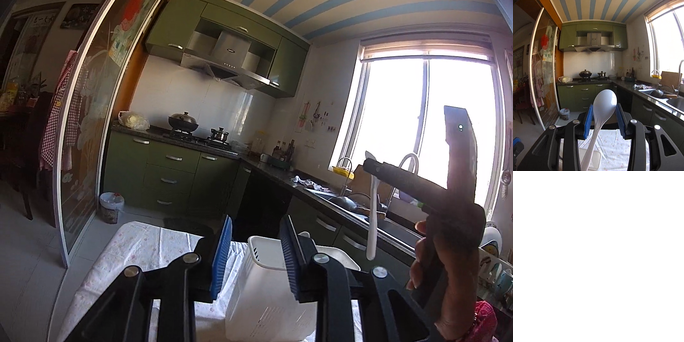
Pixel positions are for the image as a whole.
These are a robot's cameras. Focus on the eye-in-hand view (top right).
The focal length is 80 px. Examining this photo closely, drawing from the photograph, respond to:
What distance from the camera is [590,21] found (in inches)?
63.34

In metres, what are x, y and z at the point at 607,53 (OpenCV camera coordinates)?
(0.244, -0.941, 2.245)

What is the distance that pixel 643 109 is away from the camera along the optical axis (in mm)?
715

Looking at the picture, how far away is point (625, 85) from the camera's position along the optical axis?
1.340 meters

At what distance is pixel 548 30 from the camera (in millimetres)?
1046

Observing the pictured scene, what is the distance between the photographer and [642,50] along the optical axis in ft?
4.608

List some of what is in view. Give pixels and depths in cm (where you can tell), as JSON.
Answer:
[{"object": "white spoon", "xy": [604, 105], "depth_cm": 12.6}, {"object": "pot", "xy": [585, 73], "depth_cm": 188.3}, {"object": "glass sliding door", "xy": [543, 79]}, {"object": "holder", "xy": [595, 157]}, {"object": "bin", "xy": [564, 113], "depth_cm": 159.7}]

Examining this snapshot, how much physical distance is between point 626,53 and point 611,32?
0.723 metres

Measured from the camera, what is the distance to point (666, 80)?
0.852 m

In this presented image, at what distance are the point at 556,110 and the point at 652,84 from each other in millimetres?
2006

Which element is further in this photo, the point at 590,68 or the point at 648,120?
the point at 590,68

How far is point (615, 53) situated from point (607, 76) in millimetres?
772

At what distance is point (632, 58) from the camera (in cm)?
181.0

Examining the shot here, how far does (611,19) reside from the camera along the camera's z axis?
5.155ft

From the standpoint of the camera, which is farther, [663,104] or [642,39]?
[642,39]

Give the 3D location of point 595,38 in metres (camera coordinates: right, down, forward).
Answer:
(-0.097, -1.190, 1.816)

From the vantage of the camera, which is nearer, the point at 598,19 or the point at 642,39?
the point at 642,39

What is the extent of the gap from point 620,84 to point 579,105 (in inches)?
42.38
